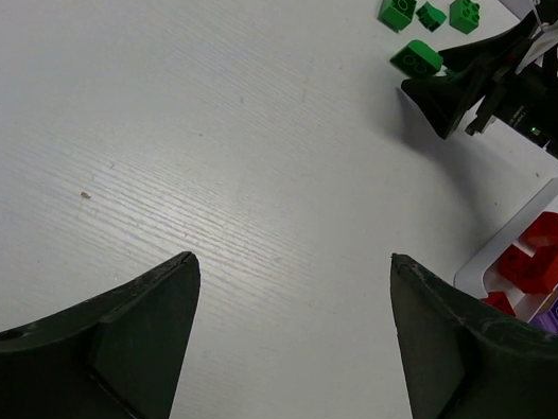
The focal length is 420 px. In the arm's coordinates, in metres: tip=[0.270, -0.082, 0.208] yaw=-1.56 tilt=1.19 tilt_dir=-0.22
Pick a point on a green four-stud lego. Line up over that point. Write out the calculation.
Green four-stud lego: pixel (416, 60)
Spot straight below the gripper: (175, 293)
Gap right in the image ~ 0.228 m
Gap up in the image ~ 0.254 m
Image right, in the arm's axes = (cos(yaw), sin(yaw)) = (cos(-1.56), sin(-1.56)) = (0.011, -1.000)
Image up, in the arm's axes = (-sin(yaw), cos(yaw)) = (1.000, 0.011)
Move = gap right * image right + gap up * image up = 0.228 * (0.011, -1.000) + 0.254 * (1.000, 0.011) = (0.257, -0.225) m
New position = tip + move = (0.270, -0.082) + (0.257, -0.225) = (0.527, -0.307) m
Length of the move = sqrt(0.257**2 + (-0.225)**2) = 0.342 m
Lined up to begin with (within 0.02 m)? 0.342 >= 0.02, so no
